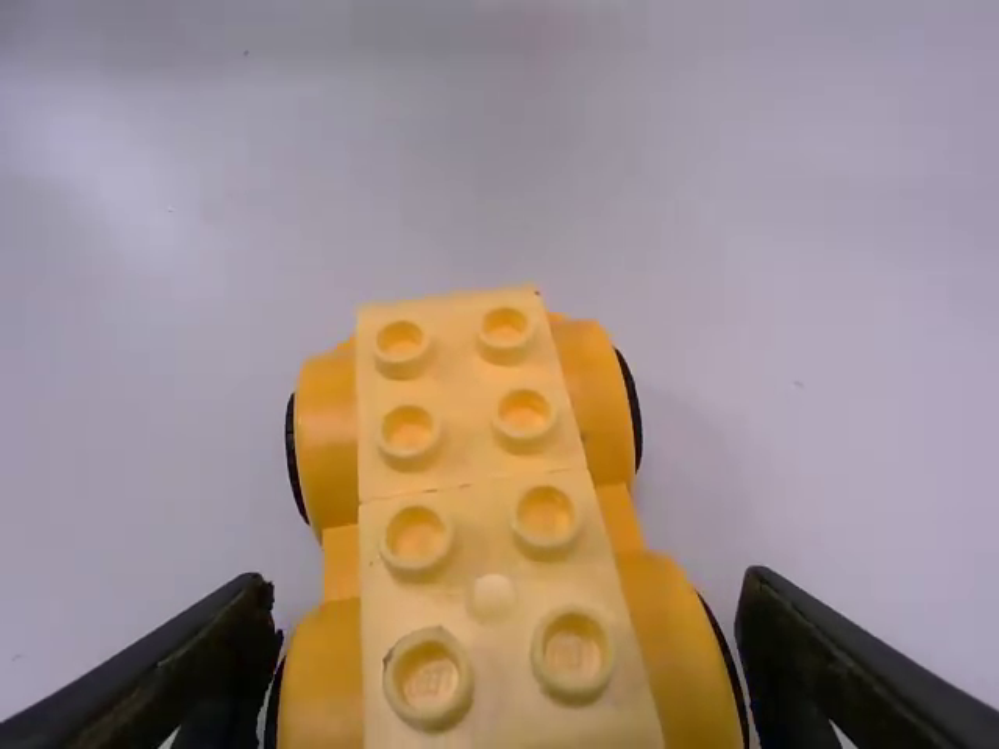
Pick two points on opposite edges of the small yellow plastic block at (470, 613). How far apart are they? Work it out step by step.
Actual size ≈ 3.1 cm
Opposite edges: (362, 617), (626, 608)
Size in pixels = √((626 − 362)² + (617 − 608)²) = 264 px
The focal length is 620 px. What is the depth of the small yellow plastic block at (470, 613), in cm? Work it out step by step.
Distance from the camera = focal length × actual size ÷ size in pixels = 620 × 3.1 ÷ 264 = 7.3 cm
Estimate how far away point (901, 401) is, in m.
0.137
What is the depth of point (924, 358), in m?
0.145
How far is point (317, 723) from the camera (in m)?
0.070
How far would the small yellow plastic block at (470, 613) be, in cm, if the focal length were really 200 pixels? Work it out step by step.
Distance from the camera = focal length × actual size ÷ size in pixels = 200 × 3.1 ÷ 264 = 2.3 cm
